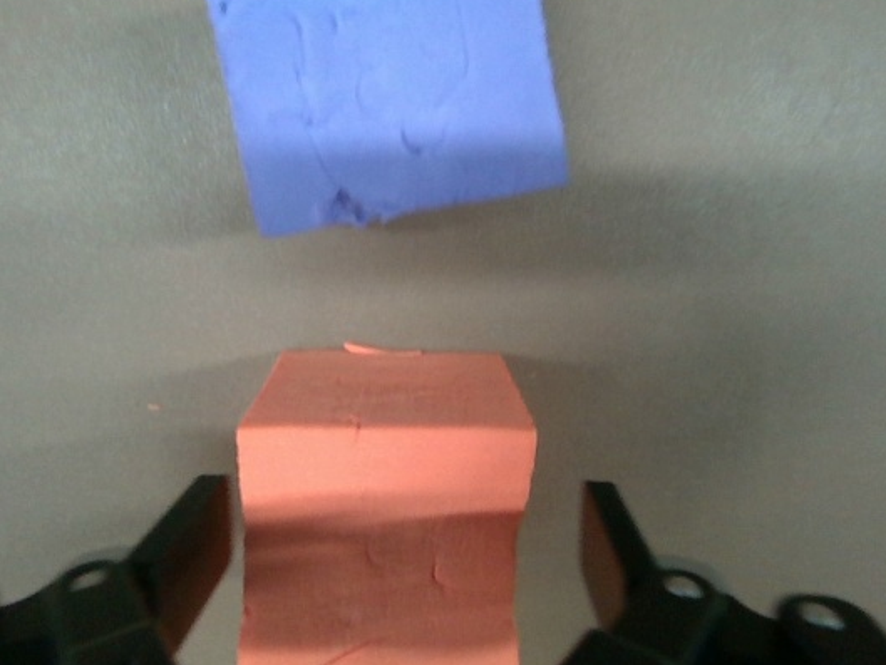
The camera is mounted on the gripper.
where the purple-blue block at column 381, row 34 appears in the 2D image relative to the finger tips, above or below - above
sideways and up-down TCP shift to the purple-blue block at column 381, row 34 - 0 centimetres left, then 11 centimetres up
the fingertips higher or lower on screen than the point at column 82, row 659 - higher
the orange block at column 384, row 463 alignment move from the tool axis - 0 centimetres left, then 3 centimetres up
